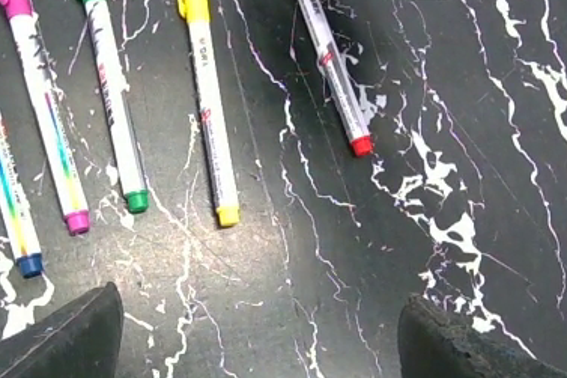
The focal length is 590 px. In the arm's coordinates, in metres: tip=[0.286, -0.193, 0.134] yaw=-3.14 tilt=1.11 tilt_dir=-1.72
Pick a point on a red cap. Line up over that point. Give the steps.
Red cap: pixel (361, 145)
Spot straight below the gripper: (179, 328)
Gap right in the image ≈ 0.089 m
Gap up in the image ≈ 0.094 m
Image right, in the arm's axes = (cos(yaw), sin(yaw)) = (cos(-3.14), sin(-3.14)) = (-1.000, -0.002)
Image up, in the arm's axes = (-sin(yaw), cos(yaw)) = (0.002, -1.000)
Move = gap right × image right + gap up × image up = 0.089 × (-1.000, -0.002) + 0.094 × (0.002, -1.000) = (-0.089, -0.094) m
New position = tip + move = (0.286, -0.193) + (-0.089, -0.094) = (0.197, -0.287) m
Distance to move = √((-0.089)² + (-0.094)²) = 0.129 m
Lined up before the move (within 0.02 m)? 0.129 ≥ 0.02, so no
